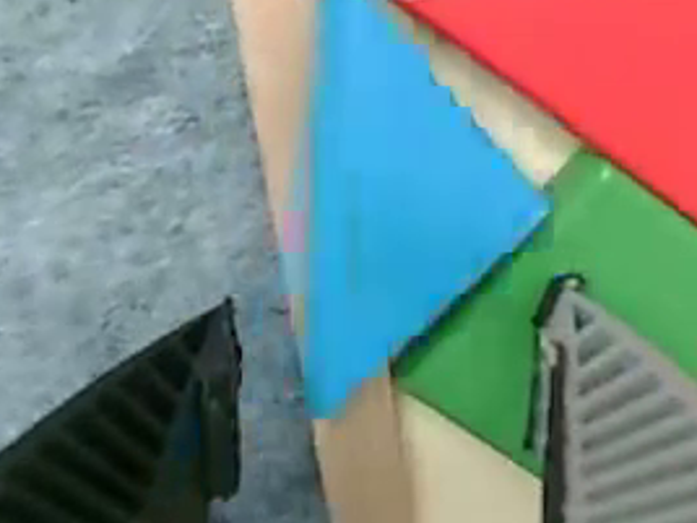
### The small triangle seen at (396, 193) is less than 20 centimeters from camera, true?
Yes.

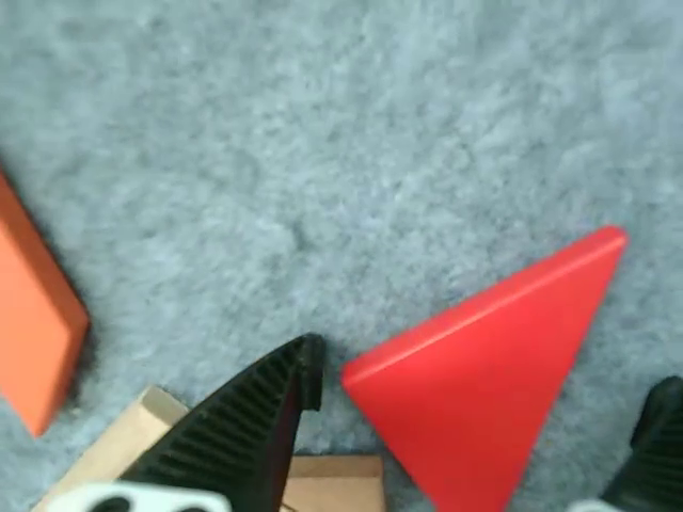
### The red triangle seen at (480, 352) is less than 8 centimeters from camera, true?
No.

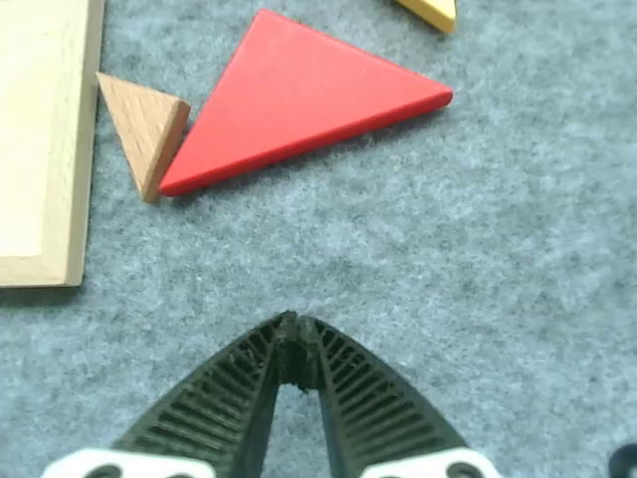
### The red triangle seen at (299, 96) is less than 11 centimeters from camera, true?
No.

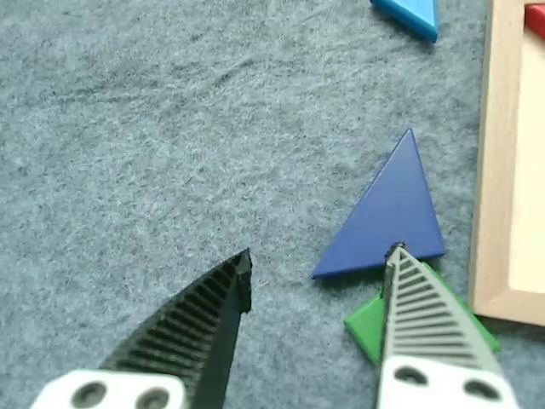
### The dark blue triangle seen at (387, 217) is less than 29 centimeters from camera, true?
Yes.

